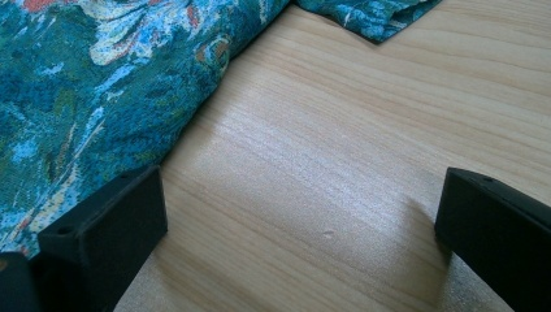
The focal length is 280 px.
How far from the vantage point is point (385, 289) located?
87 millimetres

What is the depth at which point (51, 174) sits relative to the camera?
3.88 inches

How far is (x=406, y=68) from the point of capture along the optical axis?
12.9cm

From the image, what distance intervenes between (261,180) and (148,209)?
0.139ft

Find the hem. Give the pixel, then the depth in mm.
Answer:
[85,78], 120 mm

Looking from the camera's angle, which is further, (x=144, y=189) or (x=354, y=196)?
(x=354, y=196)

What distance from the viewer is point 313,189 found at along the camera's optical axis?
102mm

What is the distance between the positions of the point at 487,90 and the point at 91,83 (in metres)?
0.172

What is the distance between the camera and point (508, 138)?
11.2cm

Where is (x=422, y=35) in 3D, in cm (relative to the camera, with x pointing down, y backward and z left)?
(-6.0, -13.9, -7.3)

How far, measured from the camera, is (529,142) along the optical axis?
4.37 inches

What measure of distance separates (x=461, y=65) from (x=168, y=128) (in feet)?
0.433

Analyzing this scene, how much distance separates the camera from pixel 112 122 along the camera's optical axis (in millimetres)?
92

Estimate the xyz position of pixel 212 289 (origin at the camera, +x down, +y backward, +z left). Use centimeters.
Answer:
(4.1, -8.7, 1.9)

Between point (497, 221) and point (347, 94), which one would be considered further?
point (347, 94)

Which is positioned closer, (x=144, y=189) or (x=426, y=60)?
(x=144, y=189)

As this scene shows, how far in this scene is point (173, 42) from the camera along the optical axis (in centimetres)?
12.5

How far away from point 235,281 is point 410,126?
0.088 m
